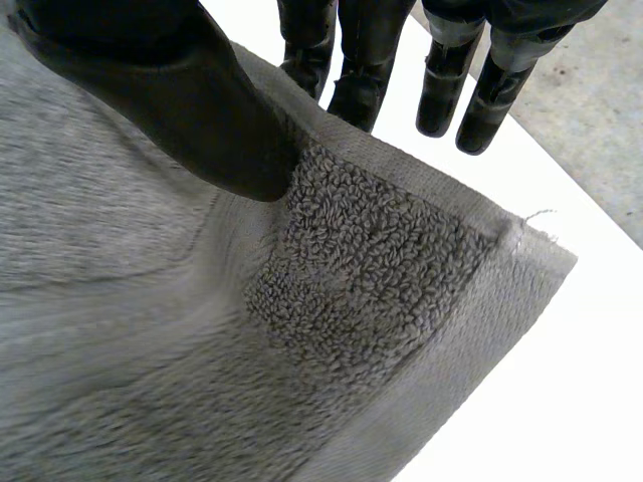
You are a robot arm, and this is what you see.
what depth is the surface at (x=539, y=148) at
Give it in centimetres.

It's roughly 53.1 centimetres from the lens.

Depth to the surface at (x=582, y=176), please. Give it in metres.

I'd say 0.510 metres.

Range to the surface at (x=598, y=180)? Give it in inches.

It's roughly 19.7 inches from the lens.

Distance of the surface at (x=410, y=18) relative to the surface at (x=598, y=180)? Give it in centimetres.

It comes to 35.4 centimetres.

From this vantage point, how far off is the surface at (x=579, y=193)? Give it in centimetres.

50.2 centimetres or so.

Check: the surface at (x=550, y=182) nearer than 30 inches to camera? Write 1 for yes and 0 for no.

1

